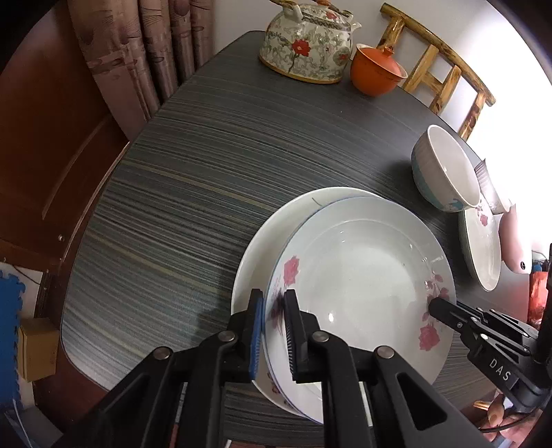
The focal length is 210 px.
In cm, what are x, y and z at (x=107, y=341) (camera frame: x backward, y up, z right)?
(-12.1, -8.6, -13.8)

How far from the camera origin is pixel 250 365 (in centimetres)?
6.5

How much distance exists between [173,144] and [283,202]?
0.390ft

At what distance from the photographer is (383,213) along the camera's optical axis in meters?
0.15

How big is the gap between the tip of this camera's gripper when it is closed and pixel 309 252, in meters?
0.04

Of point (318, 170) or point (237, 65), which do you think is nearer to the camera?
point (318, 170)

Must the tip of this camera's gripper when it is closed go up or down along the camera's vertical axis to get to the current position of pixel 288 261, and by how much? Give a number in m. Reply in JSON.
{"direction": "up", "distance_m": 0.021}

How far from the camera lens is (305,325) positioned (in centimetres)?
8.8

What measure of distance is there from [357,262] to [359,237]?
1.9 cm

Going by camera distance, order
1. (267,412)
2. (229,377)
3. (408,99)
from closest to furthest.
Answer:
(229,377)
(267,412)
(408,99)

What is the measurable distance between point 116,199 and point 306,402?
216mm

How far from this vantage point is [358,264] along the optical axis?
0.15 meters

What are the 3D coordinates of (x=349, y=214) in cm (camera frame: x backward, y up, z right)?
(-14.4, 1.7, 5.5)

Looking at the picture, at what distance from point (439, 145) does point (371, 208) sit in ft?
0.61

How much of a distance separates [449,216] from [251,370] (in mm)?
315

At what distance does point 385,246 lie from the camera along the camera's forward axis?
0.510 feet

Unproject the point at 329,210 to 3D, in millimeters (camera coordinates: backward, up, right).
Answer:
(-136, 19, 37)

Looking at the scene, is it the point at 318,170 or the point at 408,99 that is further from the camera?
the point at 408,99

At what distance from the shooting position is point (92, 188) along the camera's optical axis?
58.0 centimetres

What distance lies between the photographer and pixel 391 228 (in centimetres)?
15.3

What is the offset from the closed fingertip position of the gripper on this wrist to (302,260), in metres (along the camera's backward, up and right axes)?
(-0.006, 0.020, 0.019)

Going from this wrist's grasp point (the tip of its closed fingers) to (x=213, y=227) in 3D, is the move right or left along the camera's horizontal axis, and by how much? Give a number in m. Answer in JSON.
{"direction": "left", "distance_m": 0.046}

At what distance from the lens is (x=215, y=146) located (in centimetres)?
18.0

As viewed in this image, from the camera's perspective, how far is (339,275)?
0.15 meters

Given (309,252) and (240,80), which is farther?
(240,80)

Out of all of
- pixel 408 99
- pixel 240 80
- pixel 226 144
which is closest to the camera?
pixel 226 144

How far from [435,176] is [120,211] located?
1.004 feet
